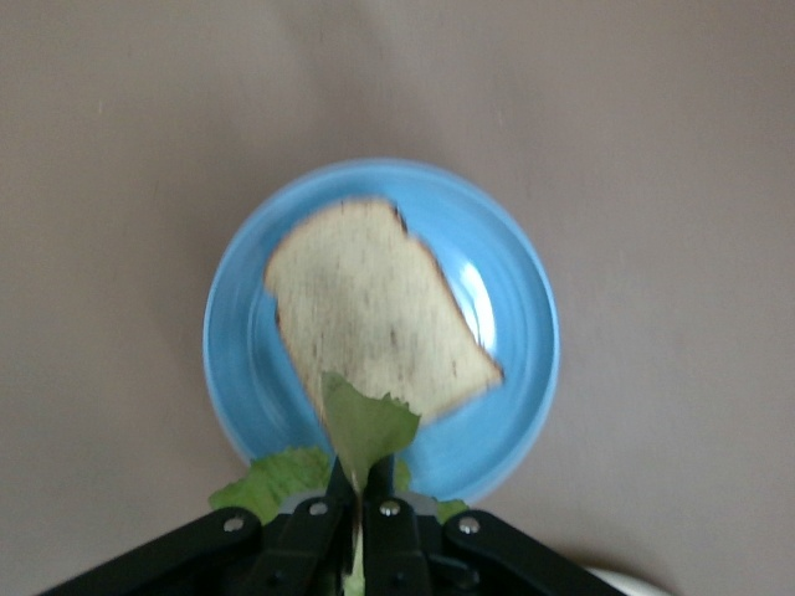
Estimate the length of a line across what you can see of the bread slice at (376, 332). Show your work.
Real size ≈ 12.9 cm
Edges: (310, 217), (427, 421)
Size in the image = √((427 − 310)² + (421 − 217)²) = 235 px
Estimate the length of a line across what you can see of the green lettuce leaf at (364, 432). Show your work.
Real size ≈ 3.0 cm
Edges: (323, 392), (389, 456)
Size in the image = √((389 − 323)² + (456 − 392)²) = 92 px
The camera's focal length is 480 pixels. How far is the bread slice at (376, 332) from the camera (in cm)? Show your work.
Distance from the camera = focal length × real size / size in the image = 480 × 12.9 / 235 = 26.3 cm
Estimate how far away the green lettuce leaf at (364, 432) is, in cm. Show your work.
Distance from the camera = focal length × real size / size in the image = 480 × 3.0 / 92 = 15.7 cm
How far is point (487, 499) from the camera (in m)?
0.281
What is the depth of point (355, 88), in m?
0.291
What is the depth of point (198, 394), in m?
0.296
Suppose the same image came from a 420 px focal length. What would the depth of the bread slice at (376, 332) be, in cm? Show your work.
Distance from the camera = focal length × real size / size in the image = 420 × 12.9 / 235 = 23.1 cm
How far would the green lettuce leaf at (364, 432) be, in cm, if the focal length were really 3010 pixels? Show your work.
Distance from the camera = focal length × real size / size in the image = 3010 × 3.0 / 92 = 98.2 cm
